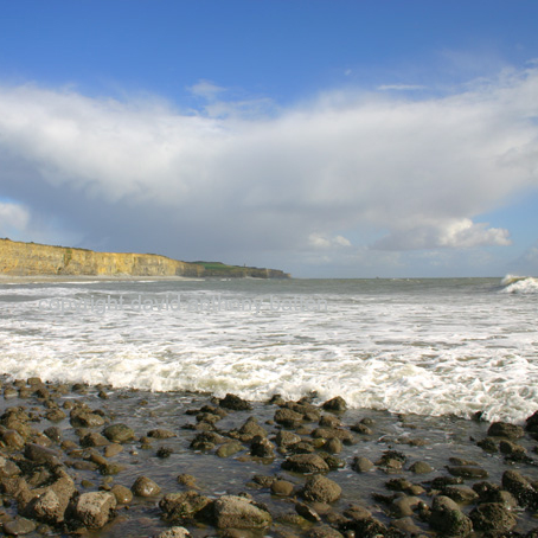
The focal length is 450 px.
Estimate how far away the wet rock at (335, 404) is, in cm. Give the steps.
Opposite edges: (322, 404), (346, 404)
True span ≈ 33.6 cm
Span in the image = 346 − 322 = 24 px
Depth = focal length × true span ÷ span in the image = 450 × 33.6 ÷ 24 = 630.0 cm
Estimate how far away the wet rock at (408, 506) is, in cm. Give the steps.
Opposite edges: (389, 507), (421, 504)
True span ≈ 24.6 cm
Span in the image = √((421 − 389)² + (507 − 504)²) = 32 px
Depth = focal length × true span ÷ span in the image = 450 × 24.6 ÷ 32 = 345.9 cm
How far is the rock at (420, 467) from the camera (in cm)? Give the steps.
Opposite edges: (408, 468), (433, 468)
True span ≈ 22.6 cm
Span in the image = 433 − 408 = 25 px
Depth = focal length × true span ÷ span in the image = 450 × 22.6 ÷ 25 = 406.8 cm
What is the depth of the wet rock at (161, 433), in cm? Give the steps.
Opposite edges: (146, 433), (175, 433)
True span ≈ 32.5 cm
Span in the image = 175 − 146 = 29 px
Depth = focal length × true span ÷ span in the image = 450 × 32.5 ÷ 29 = 504.3 cm
